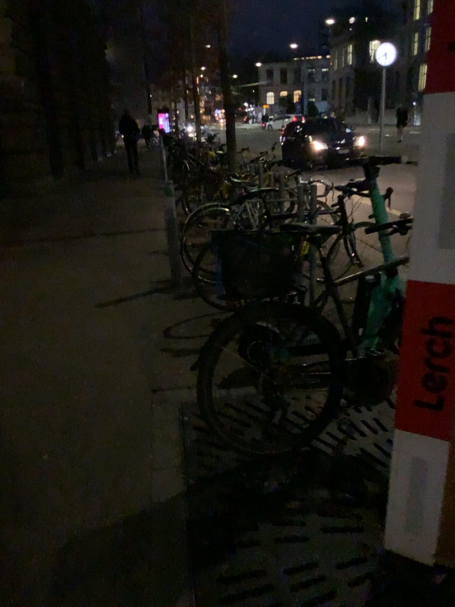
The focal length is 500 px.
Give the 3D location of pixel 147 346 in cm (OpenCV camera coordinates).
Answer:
(-53, 33, 337)

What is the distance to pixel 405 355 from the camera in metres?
1.55

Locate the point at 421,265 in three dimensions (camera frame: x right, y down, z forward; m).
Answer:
(0.56, -0.09, 1.43)

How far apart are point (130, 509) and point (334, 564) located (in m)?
0.79

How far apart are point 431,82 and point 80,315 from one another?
3231mm

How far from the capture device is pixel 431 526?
1668 millimetres

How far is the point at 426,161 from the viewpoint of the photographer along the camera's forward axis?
133cm

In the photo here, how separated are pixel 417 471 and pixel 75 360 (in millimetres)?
2235

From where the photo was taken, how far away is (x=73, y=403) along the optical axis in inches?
107

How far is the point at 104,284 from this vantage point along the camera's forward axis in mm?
4621

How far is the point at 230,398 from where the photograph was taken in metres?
2.61

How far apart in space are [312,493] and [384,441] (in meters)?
0.52

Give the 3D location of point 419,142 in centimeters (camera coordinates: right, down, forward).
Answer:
(51, -41, 134)

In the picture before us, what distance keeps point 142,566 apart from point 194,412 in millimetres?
965

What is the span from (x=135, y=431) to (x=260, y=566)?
38.6 inches

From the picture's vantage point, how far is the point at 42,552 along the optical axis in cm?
177

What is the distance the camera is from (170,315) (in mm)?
3916

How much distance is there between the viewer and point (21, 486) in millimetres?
2086
